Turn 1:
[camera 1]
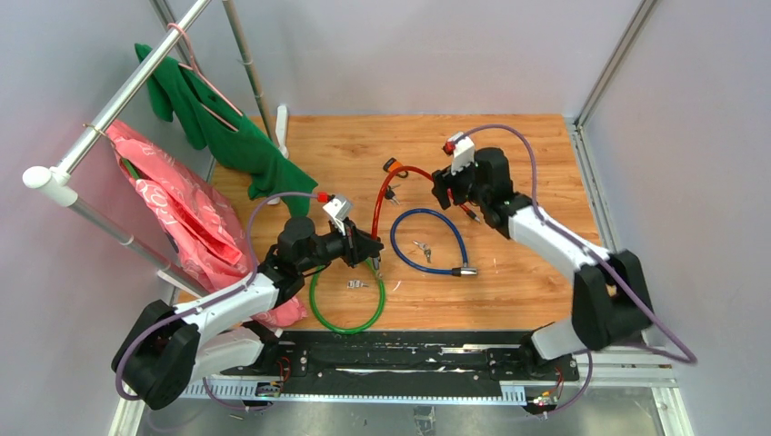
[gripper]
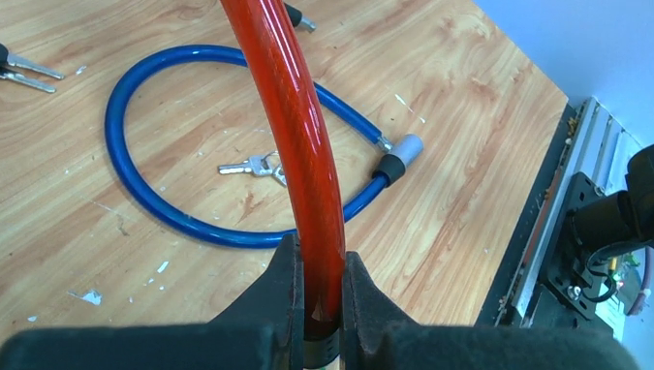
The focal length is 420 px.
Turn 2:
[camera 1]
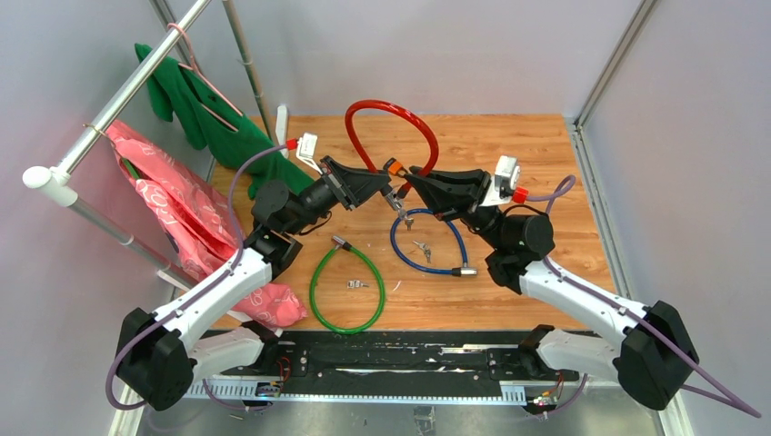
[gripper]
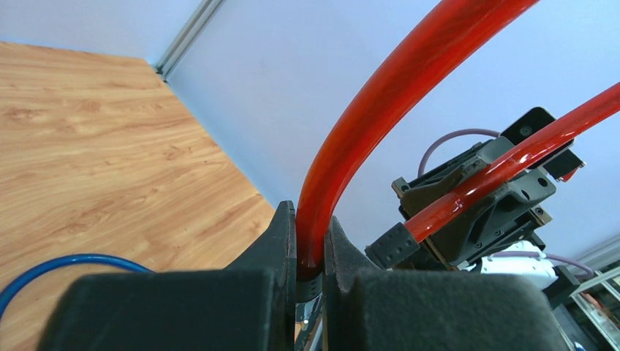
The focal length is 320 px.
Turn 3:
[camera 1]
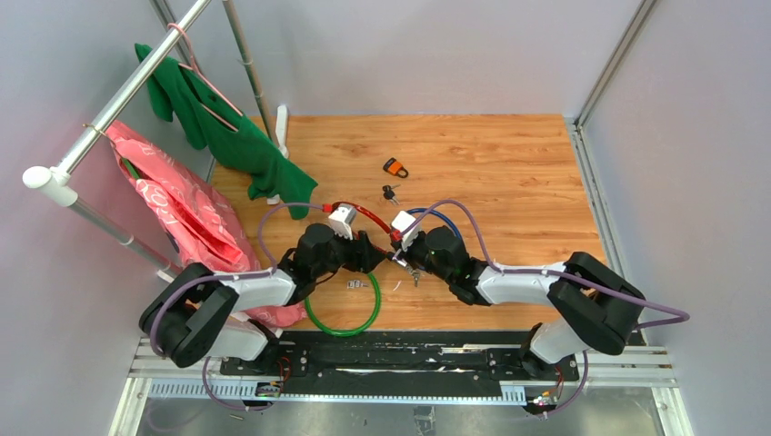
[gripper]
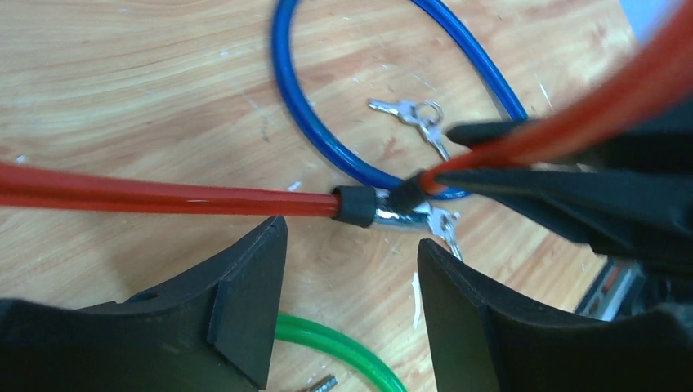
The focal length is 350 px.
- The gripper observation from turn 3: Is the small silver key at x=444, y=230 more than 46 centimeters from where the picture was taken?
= No.
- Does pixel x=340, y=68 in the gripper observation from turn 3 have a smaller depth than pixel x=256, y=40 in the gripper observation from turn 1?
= No.
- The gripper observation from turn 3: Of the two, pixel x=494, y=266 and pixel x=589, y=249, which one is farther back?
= pixel x=589, y=249
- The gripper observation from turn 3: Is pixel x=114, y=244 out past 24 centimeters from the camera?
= No.
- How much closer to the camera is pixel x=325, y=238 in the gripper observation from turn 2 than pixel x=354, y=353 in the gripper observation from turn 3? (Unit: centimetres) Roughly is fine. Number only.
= 8
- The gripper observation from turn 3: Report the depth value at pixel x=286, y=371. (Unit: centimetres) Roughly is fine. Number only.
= 18
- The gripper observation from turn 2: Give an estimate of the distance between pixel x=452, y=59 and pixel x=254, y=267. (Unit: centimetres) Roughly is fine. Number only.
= 7
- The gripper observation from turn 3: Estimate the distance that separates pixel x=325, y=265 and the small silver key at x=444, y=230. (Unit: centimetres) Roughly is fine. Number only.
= 10
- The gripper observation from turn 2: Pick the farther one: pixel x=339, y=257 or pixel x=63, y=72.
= pixel x=63, y=72
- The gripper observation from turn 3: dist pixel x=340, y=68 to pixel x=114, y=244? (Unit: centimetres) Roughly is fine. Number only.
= 16
